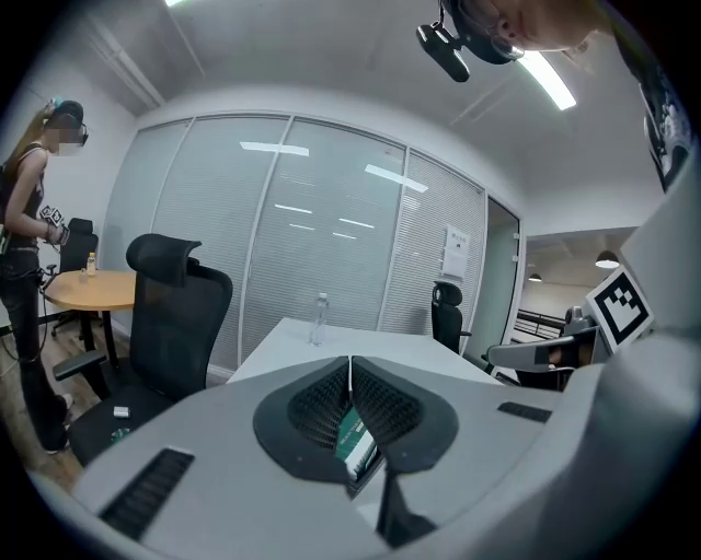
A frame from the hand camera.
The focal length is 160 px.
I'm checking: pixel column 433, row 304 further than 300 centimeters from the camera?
no
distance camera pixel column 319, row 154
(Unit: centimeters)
115.8 centimeters from the camera.
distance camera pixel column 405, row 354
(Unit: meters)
Close to 0.732 meters.
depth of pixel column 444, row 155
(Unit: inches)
54.7 inches from the camera.
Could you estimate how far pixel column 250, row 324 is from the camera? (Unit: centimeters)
Looks like 114.5 centimeters.
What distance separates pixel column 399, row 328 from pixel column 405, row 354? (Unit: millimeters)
They're about 661 millimeters apart.
